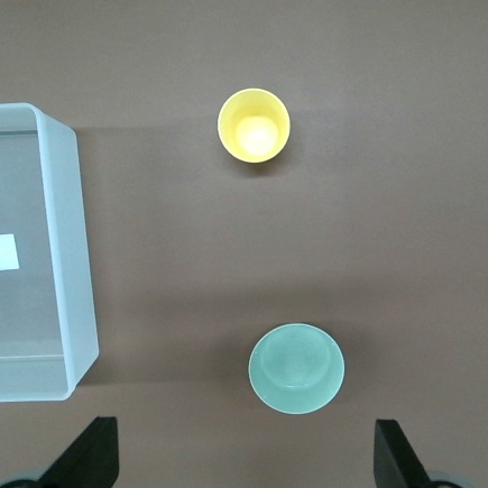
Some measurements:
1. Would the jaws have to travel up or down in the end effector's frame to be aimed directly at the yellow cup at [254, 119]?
up
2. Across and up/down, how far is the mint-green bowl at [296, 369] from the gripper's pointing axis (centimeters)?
right by 4, down by 12
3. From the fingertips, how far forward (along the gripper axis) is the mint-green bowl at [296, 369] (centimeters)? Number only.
42
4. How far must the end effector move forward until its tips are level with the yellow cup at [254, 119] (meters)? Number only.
0.39
